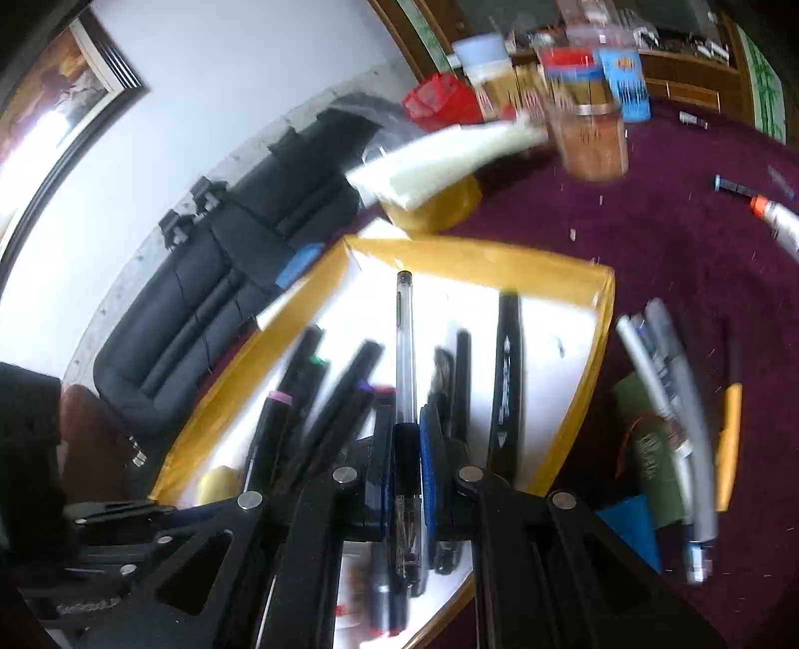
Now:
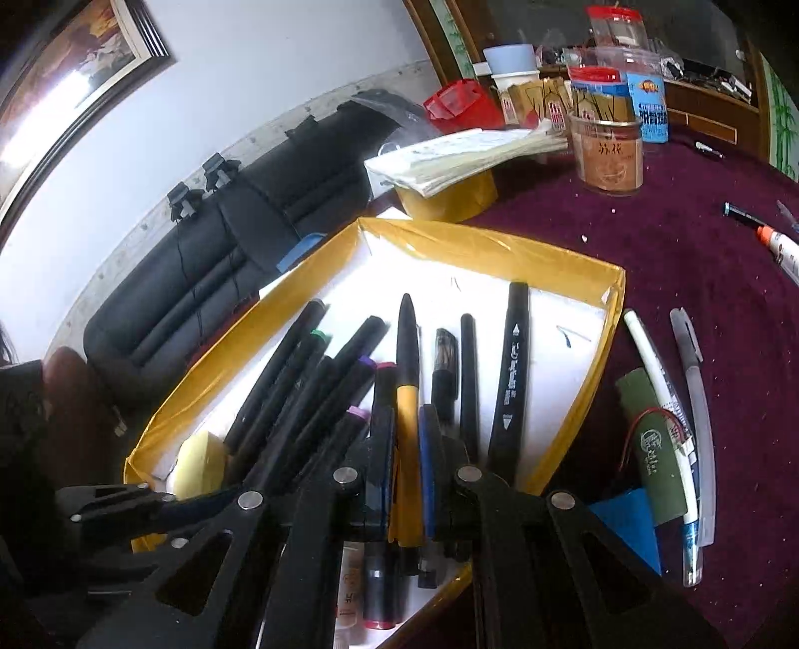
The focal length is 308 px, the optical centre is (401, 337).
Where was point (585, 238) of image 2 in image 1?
[573, 235]
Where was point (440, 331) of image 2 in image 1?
[436, 349]
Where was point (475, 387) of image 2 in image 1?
[470, 405]
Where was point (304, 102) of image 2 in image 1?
[284, 113]
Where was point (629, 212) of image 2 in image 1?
[617, 201]
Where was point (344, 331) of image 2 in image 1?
[341, 356]
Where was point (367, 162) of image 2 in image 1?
[349, 176]
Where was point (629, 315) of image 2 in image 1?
[620, 320]
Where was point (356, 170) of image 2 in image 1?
[343, 179]
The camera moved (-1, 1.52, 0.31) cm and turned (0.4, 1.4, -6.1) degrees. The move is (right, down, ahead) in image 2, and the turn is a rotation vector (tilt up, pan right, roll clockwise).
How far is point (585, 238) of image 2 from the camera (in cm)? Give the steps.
In image 1: (573, 235)
Lens distortion: too large to triangulate
Estimated depth ≈ 21.0 cm
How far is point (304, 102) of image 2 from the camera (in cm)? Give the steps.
In image 1: (284, 113)
Lens distortion: too large to triangulate
Estimated depth ≈ 102.6 cm
